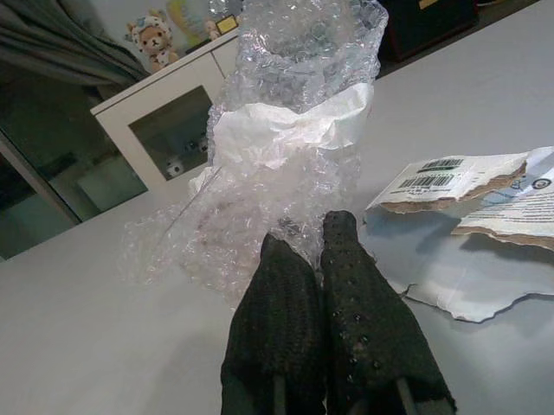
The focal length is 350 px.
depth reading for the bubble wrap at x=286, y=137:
12.1 centimetres
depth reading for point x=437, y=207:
18.7 centimetres
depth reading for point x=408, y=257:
20.1 centimetres
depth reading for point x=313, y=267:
8.1 centimetres
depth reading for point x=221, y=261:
11.9 centimetres
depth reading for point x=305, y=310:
6.5 centimetres
